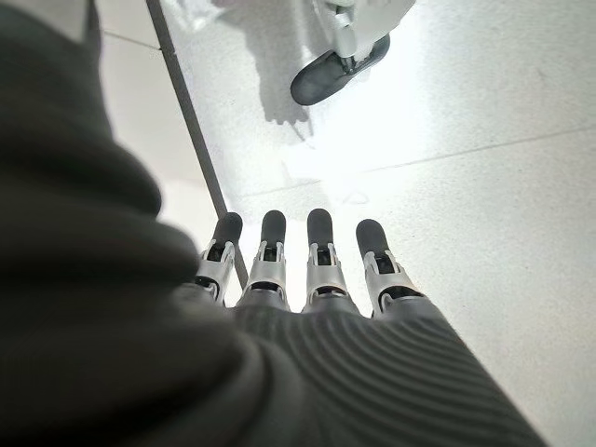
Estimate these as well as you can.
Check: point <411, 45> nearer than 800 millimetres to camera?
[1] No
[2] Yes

2

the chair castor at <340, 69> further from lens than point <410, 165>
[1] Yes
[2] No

2

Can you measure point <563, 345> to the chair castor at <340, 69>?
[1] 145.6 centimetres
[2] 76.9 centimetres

2

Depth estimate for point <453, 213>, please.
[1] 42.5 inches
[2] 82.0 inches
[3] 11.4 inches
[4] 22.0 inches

4

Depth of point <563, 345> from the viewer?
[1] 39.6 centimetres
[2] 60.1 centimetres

2

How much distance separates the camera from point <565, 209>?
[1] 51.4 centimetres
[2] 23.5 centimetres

1

